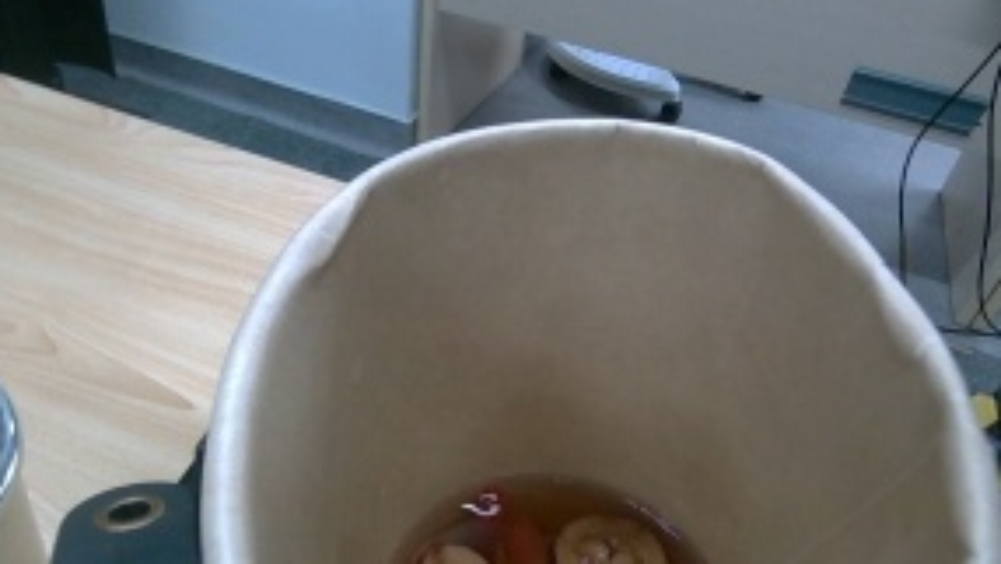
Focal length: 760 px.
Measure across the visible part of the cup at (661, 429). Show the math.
Real size ≈ 7.2 cm
Endpoints: (211, 429), (978, 429)
Apparent size = 978 - 211 = 767 px
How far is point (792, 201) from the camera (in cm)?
9.2
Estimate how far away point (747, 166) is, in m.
0.095
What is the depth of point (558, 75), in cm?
201.9
